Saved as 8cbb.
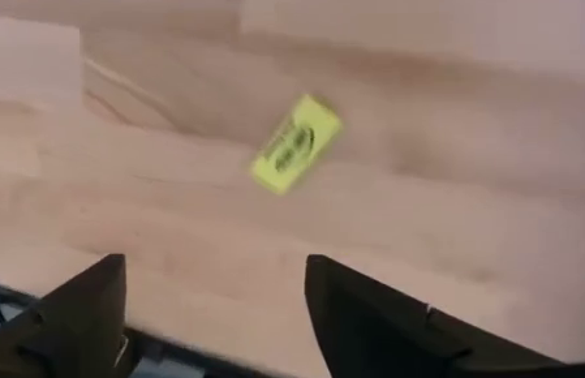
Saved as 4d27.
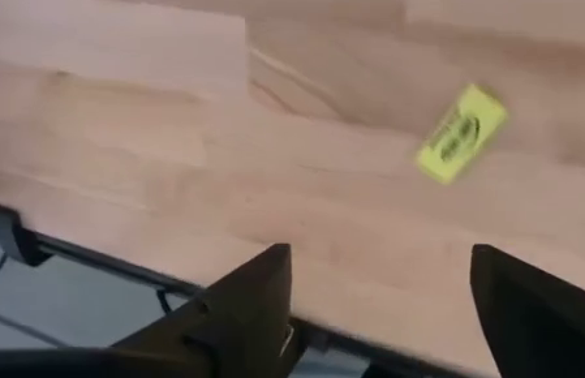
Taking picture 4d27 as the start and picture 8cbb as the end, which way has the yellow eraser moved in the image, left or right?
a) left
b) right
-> a
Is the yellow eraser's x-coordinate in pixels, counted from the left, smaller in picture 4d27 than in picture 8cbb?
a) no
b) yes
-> a
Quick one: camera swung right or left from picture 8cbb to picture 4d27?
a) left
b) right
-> a
